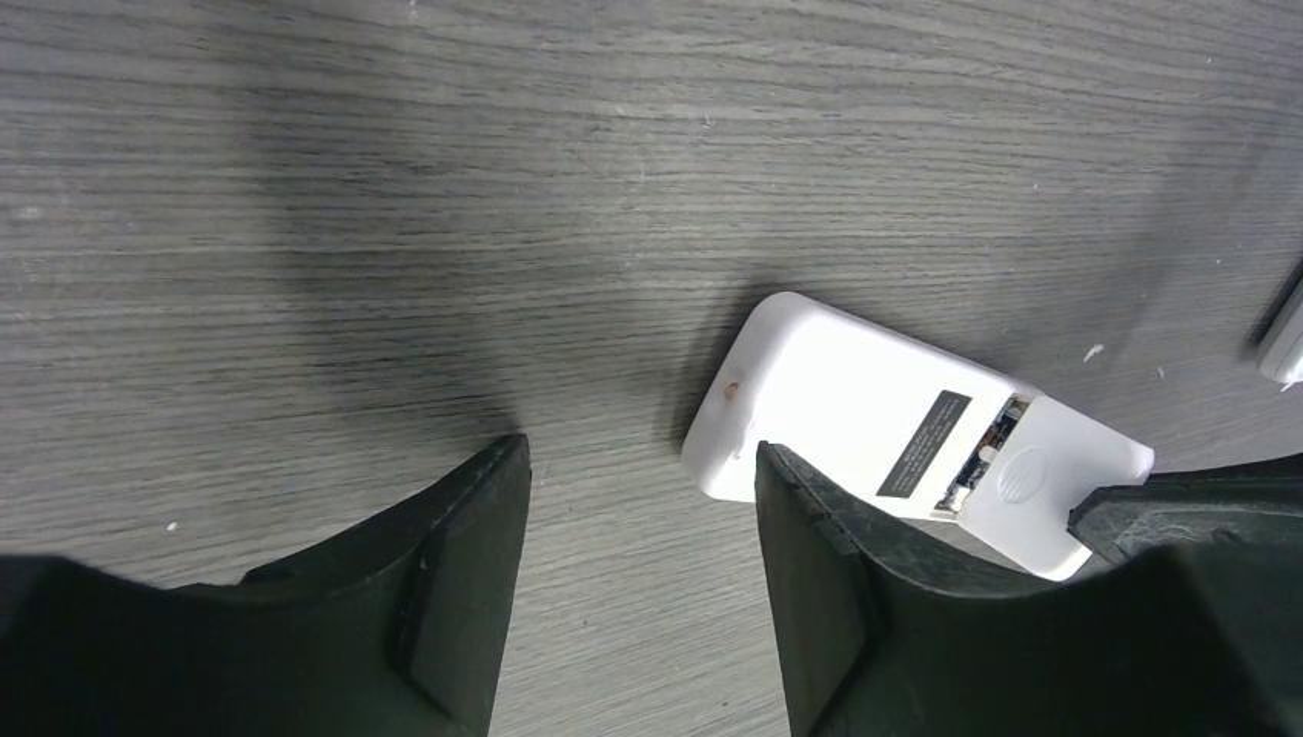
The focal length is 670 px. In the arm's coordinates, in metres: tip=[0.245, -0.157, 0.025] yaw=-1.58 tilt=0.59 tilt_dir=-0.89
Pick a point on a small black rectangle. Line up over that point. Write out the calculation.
Small black rectangle: pixel (951, 403)
Where the gripper would land: (612, 422)
Error right in the picture: about 0.097 m
Error up in the picture: about -0.011 m (as if seen from straight overhead; perspective puts the point's pixel above the landing spot)
Picture right, in the arm's axes = (cos(yaw), sin(yaw)) = (cos(-1.58), sin(-1.58)) = (-0.009, -1.000)
Picture up, in the arm's axes = (-sin(yaw), cos(yaw)) = (1.000, -0.009)
Move = error right * picture right + error up * picture up = 0.097 * (-0.009, -1.000) + (-0.011) * (1.000, -0.009) = (-0.012, -0.097) m
Goal = tip + move = (0.245, -0.157) + (-0.012, -0.097) = (0.233, -0.254) m
Length of the move = sqrt((-0.012)^2 + (-0.097)^2) = 0.098 m
Lined up to begin with (within 0.02 m)? 0.098 >= 0.02, so no
